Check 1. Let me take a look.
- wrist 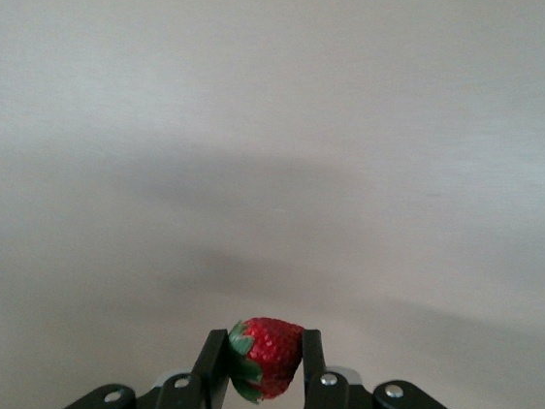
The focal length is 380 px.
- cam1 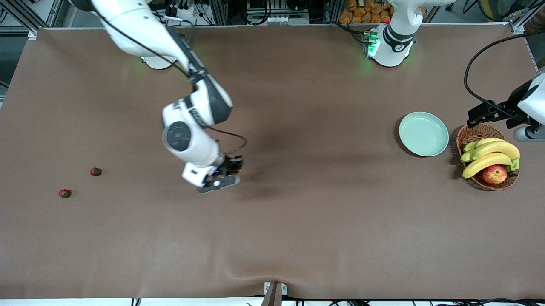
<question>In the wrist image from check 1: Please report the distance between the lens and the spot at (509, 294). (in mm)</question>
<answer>230</answer>
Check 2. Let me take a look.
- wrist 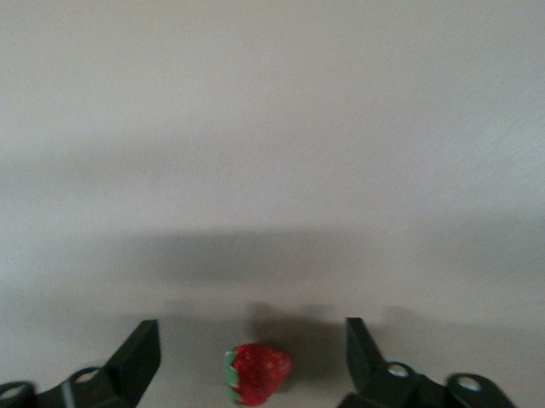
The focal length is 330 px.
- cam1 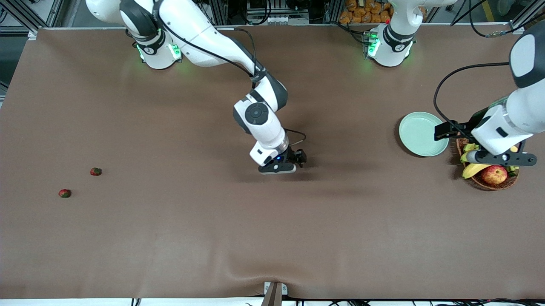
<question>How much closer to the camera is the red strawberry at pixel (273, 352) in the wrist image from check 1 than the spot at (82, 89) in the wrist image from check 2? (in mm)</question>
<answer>90</answer>
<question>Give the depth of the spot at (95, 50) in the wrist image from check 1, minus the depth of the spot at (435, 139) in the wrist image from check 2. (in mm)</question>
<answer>116</answer>
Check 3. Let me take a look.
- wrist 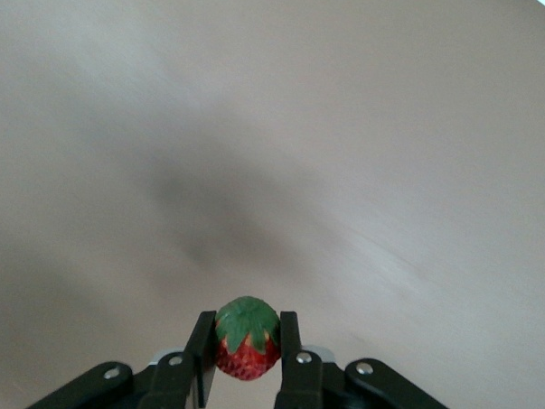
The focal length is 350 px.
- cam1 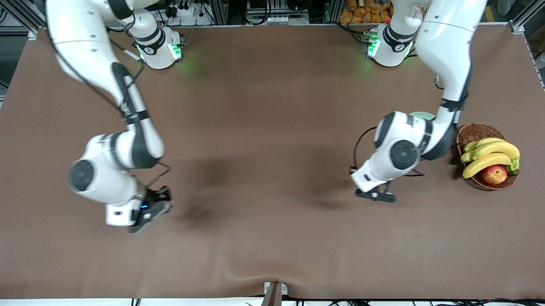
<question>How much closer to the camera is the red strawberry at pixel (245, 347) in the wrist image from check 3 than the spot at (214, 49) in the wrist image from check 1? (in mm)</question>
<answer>123</answer>
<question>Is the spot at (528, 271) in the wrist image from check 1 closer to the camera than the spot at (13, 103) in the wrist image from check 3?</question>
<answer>yes</answer>
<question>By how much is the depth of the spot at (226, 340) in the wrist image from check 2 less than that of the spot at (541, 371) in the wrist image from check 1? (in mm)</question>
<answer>31</answer>
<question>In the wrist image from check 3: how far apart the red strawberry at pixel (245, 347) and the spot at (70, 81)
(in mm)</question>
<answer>261</answer>
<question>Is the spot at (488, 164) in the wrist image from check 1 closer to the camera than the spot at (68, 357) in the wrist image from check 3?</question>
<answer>yes</answer>
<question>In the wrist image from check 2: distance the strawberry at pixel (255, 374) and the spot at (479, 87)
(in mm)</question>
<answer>182</answer>
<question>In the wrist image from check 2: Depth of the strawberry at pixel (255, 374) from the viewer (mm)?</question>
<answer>170</answer>
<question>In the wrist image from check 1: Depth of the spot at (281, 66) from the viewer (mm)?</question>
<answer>251</answer>
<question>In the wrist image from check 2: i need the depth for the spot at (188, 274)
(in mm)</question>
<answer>206</answer>
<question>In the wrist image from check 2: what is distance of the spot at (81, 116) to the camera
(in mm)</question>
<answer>234</answer>
